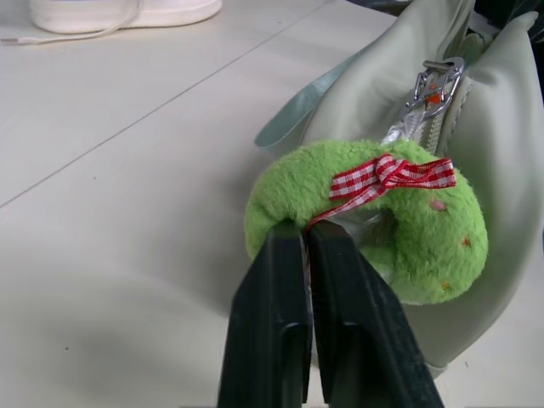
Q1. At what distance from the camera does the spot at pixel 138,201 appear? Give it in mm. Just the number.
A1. 249

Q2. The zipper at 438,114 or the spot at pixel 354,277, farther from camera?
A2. zipper at 438,114

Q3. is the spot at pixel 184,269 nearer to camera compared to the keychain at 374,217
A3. Nope

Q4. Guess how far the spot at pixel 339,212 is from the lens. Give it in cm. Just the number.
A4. 9.2

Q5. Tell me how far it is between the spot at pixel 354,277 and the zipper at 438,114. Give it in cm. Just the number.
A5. 7.3

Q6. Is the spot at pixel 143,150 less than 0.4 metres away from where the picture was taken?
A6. Yep

